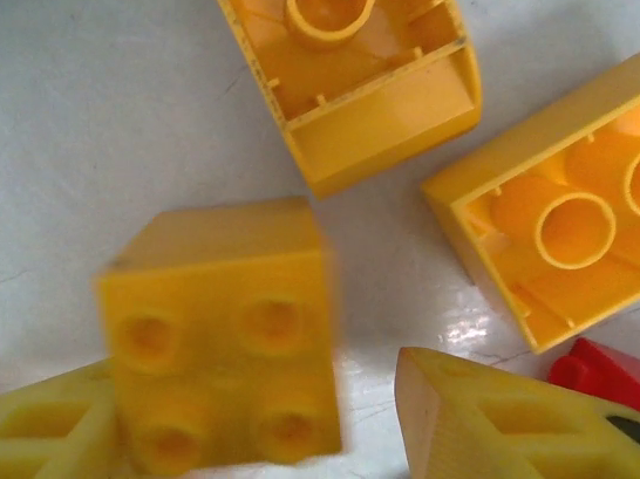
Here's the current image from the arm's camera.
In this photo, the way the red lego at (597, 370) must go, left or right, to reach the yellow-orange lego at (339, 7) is left.
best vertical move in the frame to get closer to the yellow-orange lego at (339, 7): up
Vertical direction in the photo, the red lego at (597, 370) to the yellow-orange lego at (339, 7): up.
